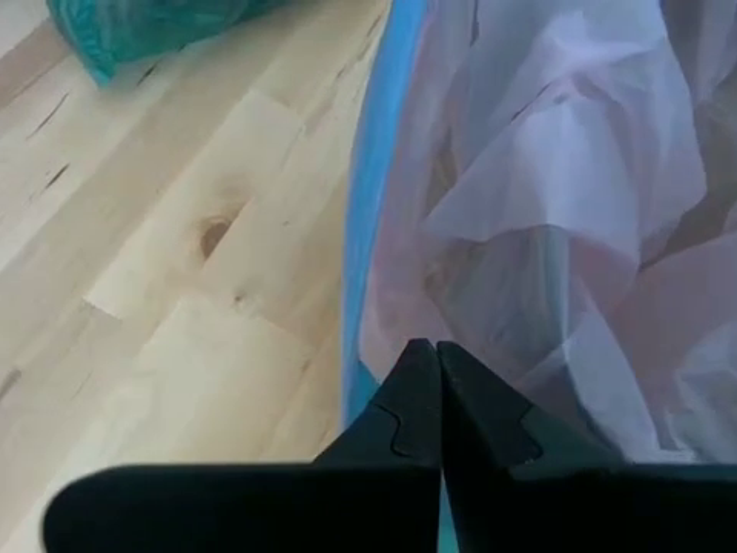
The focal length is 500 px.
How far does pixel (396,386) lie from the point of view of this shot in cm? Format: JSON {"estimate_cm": 8.0}
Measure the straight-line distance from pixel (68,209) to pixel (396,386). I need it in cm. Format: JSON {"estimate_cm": 29.2}
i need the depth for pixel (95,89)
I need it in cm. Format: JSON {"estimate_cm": 32.9}
